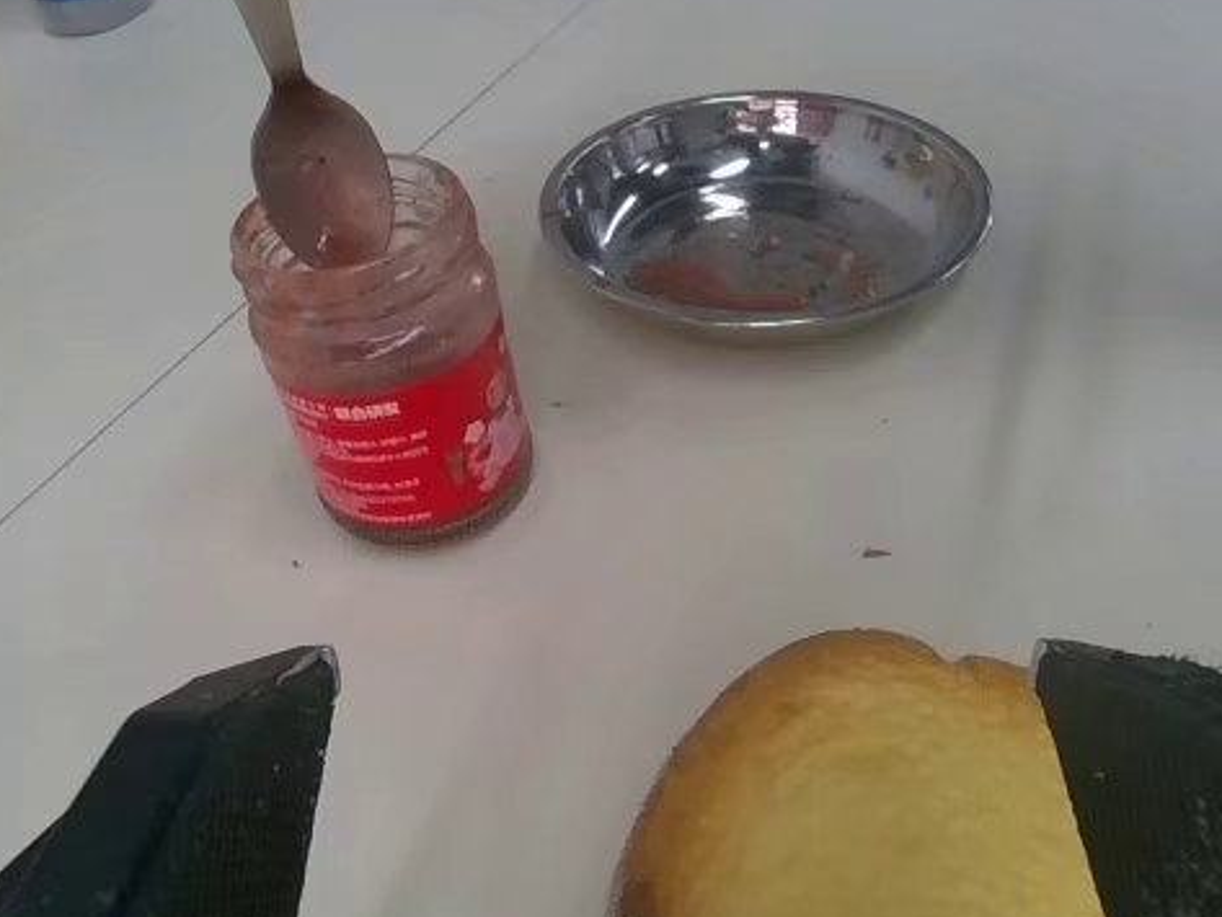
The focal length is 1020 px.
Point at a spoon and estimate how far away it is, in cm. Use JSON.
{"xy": [306, 143], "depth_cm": 19.6}
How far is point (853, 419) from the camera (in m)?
0.277
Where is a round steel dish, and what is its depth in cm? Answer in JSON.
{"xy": [771, 207], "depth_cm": 34.9}
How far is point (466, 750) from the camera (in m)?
0.218
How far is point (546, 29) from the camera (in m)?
0.477
